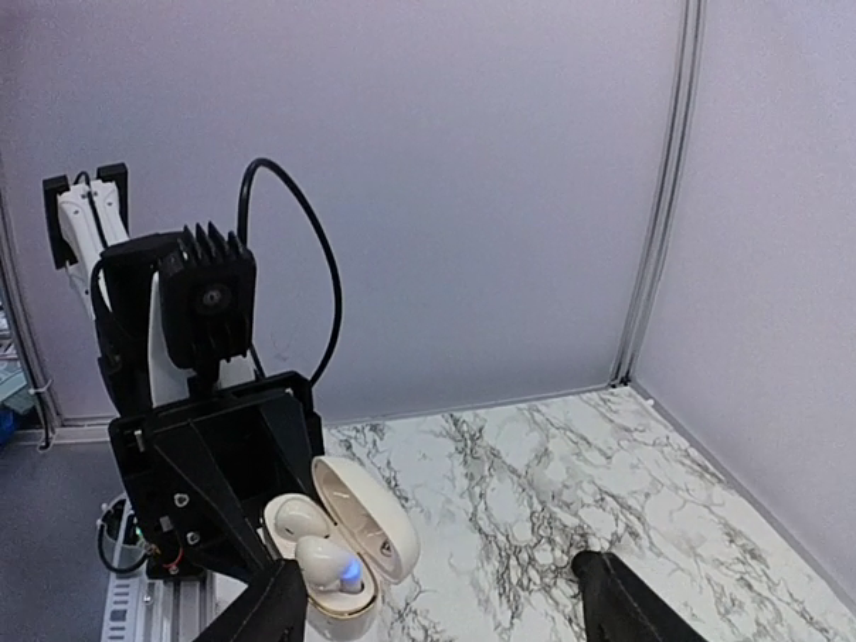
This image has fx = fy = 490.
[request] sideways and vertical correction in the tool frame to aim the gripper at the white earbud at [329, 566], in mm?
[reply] Left: 32 millimeters; down: 25 millimeters.
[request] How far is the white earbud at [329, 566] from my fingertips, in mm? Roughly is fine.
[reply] About 46 millimeters.
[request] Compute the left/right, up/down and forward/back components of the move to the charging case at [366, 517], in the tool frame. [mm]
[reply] Left: 25 millimeters; down: 29 millimeters; forward: 46 millimeters.
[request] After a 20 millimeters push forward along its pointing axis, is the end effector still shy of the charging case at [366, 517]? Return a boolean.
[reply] True
